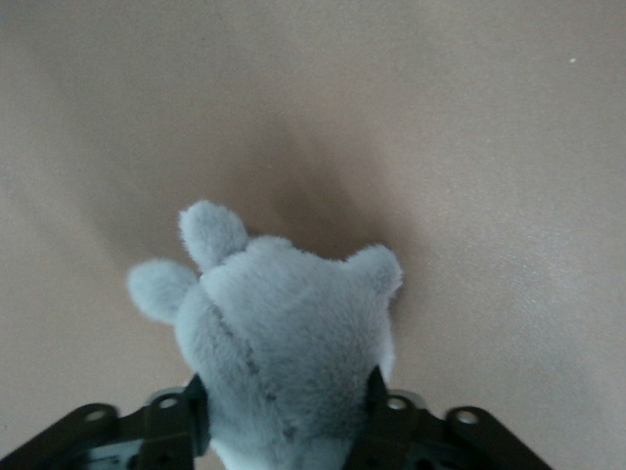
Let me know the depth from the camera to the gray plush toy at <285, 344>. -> 11.7 cm
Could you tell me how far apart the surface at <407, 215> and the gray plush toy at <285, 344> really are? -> 7.1 cm
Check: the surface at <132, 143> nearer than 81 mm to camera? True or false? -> false
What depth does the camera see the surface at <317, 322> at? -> 12.0 cm
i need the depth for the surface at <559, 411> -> 16.7 cm
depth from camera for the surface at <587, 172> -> 13.5 cm
